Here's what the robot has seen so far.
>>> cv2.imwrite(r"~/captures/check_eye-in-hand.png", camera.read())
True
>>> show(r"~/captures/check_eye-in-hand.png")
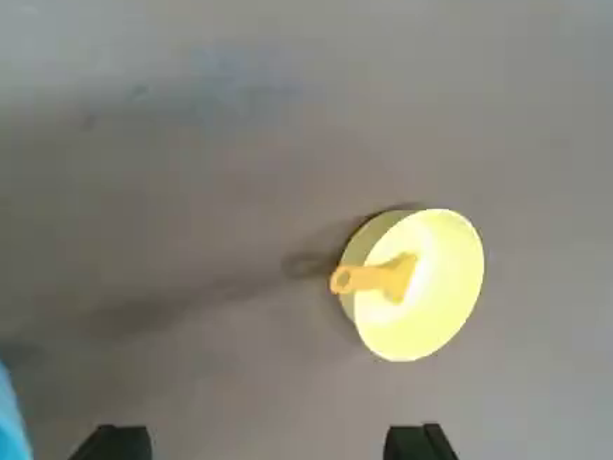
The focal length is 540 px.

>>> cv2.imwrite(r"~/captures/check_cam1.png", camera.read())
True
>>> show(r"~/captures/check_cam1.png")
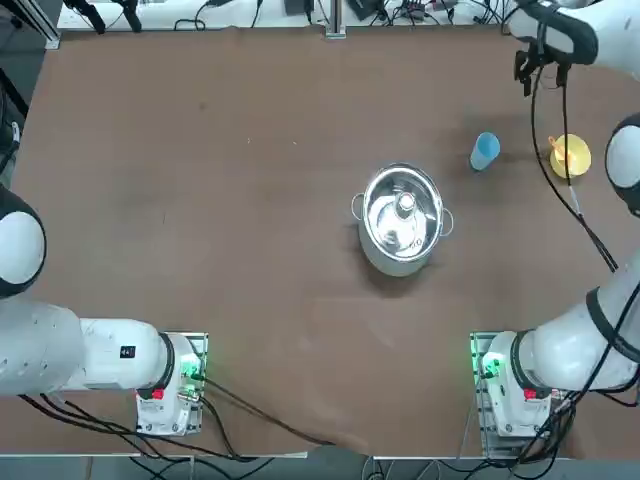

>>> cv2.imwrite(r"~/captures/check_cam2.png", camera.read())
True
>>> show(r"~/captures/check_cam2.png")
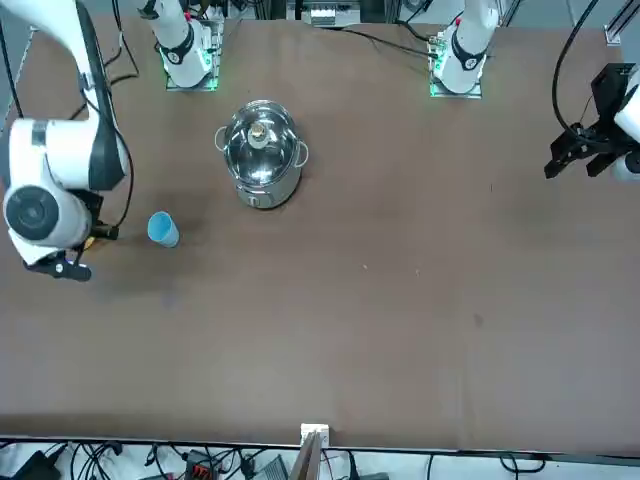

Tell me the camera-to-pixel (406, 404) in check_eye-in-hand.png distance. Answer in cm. 48.7
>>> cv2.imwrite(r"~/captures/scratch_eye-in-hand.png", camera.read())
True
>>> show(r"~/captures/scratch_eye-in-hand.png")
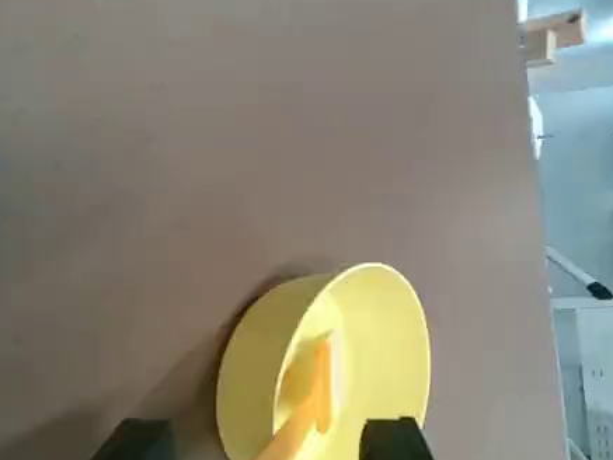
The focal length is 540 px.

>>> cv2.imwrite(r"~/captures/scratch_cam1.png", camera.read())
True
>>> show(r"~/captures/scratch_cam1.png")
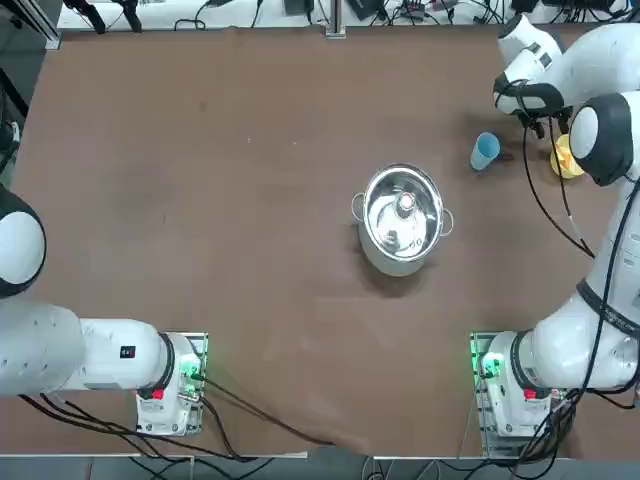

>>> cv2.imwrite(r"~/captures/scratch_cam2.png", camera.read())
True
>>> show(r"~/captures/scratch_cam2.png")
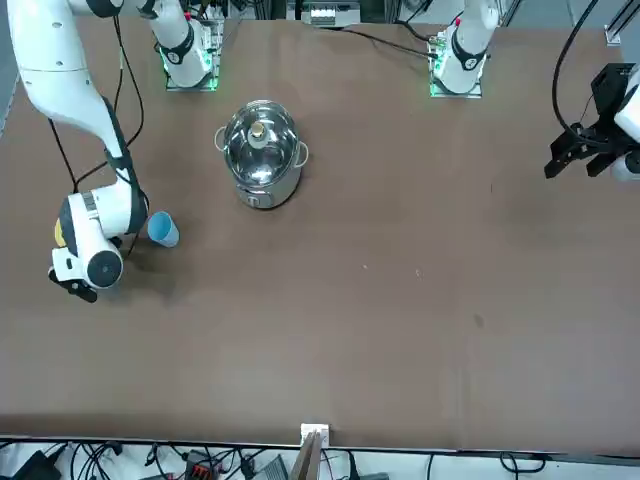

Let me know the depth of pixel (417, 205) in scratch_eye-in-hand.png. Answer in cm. 35.5
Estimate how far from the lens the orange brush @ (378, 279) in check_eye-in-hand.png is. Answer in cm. 38.9
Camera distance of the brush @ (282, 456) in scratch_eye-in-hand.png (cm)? 18.4
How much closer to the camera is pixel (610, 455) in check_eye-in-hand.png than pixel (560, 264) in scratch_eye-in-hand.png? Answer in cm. 178.6
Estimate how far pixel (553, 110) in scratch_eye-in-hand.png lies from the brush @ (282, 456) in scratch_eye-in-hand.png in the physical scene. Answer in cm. 317.8
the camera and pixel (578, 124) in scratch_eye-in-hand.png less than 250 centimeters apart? nope
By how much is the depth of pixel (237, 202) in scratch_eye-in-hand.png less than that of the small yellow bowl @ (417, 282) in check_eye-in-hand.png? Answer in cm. 20.7
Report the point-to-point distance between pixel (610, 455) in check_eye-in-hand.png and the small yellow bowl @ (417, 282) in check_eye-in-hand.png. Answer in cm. 47.7
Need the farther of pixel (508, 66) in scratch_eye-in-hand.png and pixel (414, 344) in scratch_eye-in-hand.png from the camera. pixel (508, 66) in scratch_eye-in-hand.png
